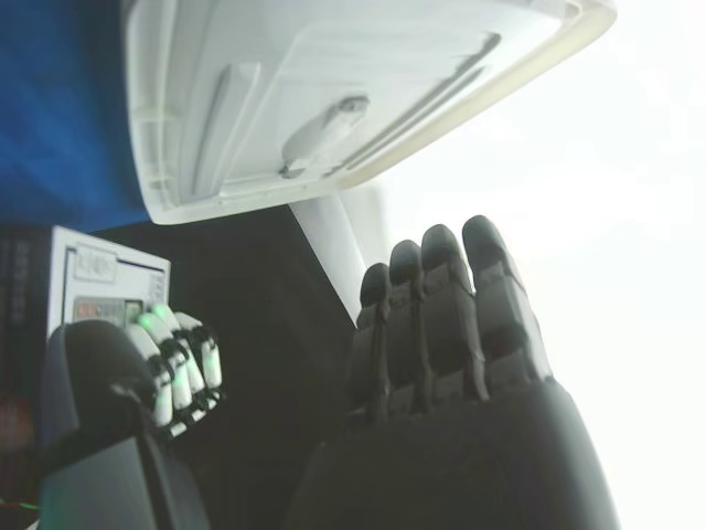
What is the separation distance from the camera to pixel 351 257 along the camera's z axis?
0.51 meters

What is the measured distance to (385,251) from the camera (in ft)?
1.59

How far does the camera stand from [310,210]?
0.49 metres

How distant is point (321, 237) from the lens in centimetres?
50.4

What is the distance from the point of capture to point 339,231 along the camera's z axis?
502mm

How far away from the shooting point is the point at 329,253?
508 mm

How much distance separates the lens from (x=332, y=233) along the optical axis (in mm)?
503

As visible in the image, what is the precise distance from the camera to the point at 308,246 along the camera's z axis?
50.8cm

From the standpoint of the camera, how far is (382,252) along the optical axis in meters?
0.49
